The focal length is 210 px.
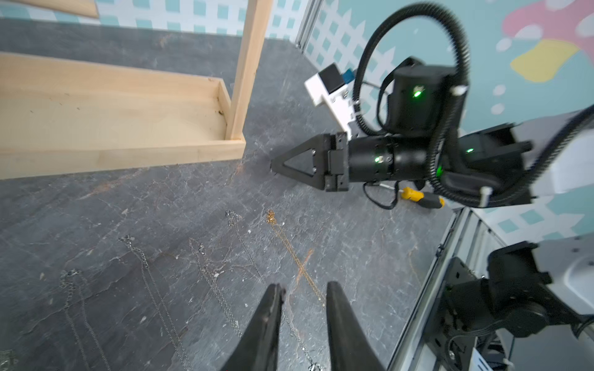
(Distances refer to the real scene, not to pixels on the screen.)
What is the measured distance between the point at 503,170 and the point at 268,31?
69.6cm

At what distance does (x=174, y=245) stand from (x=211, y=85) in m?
0.273

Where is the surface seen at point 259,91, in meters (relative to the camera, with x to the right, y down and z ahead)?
(-0.092, -0.192, 0.478)

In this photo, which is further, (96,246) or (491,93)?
(491,93)

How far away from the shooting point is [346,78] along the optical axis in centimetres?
25.8

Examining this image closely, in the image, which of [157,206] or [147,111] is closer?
[157,206]

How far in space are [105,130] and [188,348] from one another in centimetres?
27.9

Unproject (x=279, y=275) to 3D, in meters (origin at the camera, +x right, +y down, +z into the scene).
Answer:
(-0.026, 0.118, 0.272)

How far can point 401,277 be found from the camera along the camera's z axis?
0.350m

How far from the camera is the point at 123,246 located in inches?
8.79

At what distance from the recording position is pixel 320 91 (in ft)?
0.846

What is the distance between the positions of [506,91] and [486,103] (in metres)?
0.036

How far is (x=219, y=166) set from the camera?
325 millimetres

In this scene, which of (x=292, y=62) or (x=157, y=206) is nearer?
(x=157, y=206)

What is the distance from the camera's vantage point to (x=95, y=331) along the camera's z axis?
0.600 ft

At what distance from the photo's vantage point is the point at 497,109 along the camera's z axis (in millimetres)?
465

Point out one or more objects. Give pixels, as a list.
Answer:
- thin gold necklace (289, 247)

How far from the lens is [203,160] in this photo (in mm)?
316
